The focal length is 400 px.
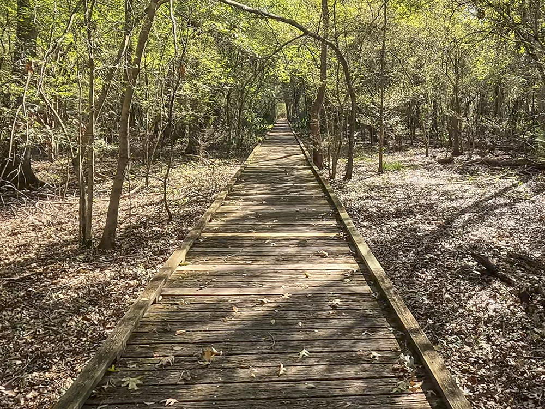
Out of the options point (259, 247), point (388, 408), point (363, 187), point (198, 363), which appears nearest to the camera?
point (388, 408)

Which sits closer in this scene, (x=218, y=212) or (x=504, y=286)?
(x=504, y=286)

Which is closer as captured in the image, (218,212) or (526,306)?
(526,306)

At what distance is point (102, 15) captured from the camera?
22.5 ft

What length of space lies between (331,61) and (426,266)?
39.4ft

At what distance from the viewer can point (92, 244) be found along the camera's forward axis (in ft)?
23.4

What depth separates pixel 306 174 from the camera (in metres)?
11.5

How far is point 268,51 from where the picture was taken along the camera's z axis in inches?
578

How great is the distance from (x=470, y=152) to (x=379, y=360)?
17.1m

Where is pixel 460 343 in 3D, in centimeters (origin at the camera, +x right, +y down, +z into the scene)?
(208, 154, 443)

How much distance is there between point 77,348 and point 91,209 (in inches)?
123

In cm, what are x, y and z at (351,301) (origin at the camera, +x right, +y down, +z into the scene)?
(74, 92, 378)

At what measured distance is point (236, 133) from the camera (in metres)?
24.0

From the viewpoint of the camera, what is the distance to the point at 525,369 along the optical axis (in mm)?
3977

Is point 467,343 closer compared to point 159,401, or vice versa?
point 159,401

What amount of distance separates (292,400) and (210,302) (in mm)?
1477

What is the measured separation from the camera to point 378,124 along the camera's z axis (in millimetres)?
16562

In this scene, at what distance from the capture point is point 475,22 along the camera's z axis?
40.1 ft

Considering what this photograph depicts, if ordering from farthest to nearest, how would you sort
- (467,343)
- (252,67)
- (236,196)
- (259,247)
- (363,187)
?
(252,67) > (363,187) > (236,196) > (259,247) > (467,343)

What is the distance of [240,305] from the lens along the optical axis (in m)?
3.70

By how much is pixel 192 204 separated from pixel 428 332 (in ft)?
23.8

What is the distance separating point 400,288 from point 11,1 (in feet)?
32.9

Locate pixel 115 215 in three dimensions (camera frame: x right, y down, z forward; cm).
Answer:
(-265, 18, 675)
